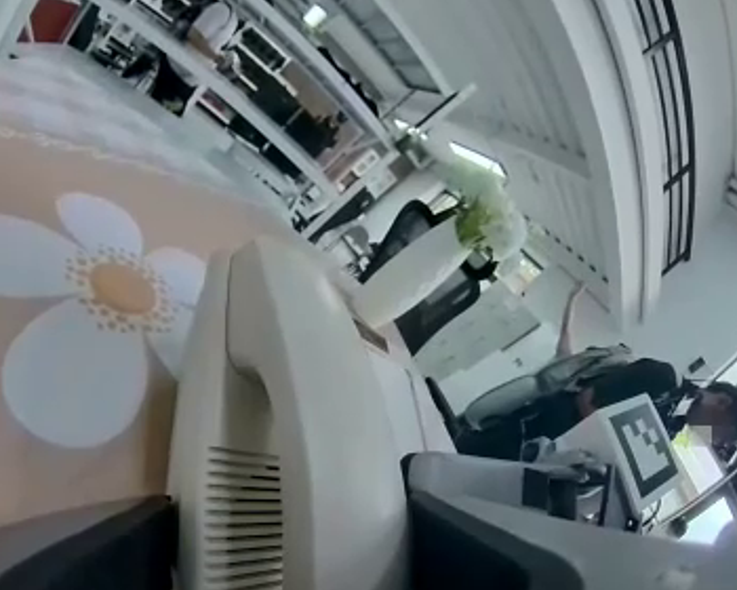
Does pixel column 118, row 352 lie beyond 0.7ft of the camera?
nope
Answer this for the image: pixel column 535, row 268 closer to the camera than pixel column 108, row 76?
nope
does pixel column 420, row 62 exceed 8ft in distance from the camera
nope
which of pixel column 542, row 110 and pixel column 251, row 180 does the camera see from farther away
pixel column 542, row 110
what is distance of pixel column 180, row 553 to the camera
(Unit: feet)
about 0.2ft
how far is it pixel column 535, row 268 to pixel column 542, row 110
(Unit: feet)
about 7.5ft
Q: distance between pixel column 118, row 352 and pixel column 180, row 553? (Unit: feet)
about 0.3ft
